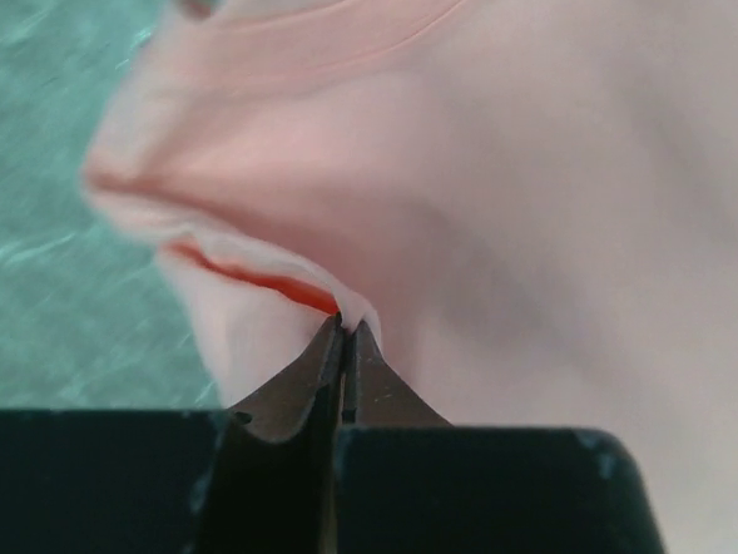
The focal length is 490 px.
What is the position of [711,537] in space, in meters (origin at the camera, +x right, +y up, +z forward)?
(0.192, -0.146, 0.274)

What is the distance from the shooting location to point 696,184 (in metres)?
0.185

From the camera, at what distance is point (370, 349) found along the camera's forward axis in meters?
0.116

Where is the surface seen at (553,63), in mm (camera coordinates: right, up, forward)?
(64, 74, 168)

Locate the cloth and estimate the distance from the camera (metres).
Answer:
[571,156], 0.182 metres

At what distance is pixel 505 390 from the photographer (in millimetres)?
233

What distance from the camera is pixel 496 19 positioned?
16.2 centimetres

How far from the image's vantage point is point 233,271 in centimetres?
18.8

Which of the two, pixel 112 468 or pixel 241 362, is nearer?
pixel 112 468

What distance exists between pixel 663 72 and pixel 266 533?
189 mm

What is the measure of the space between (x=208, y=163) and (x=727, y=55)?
0.186 m

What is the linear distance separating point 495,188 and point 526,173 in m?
0.013

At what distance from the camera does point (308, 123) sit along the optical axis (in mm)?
177

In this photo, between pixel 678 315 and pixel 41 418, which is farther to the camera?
pixel 678 315

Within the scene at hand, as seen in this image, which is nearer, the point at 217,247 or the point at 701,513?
the point at 217,247

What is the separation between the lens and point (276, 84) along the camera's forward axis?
0.166 metres

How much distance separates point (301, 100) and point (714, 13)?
141mm

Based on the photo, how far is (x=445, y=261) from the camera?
0.666ft
